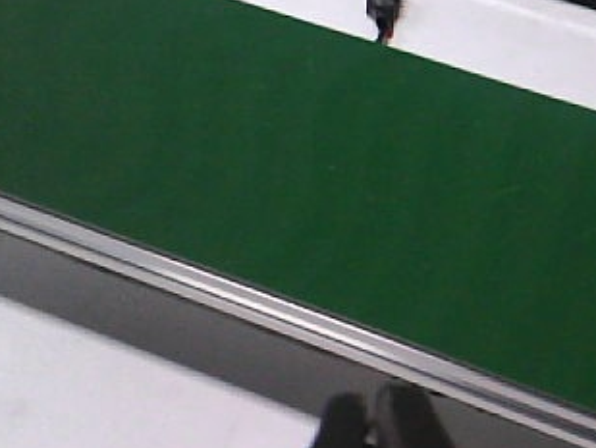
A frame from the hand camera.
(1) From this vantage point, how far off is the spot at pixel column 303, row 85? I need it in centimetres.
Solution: 41.3 centimetres
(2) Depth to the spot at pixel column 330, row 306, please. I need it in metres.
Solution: 0.338 metres
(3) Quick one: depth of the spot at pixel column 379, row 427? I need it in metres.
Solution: 0.101 metres
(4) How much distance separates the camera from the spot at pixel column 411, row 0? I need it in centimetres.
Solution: 57.3 centimetres
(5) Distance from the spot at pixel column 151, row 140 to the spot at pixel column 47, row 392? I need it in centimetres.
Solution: 11.1 centimetres
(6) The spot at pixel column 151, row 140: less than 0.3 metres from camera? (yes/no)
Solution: No
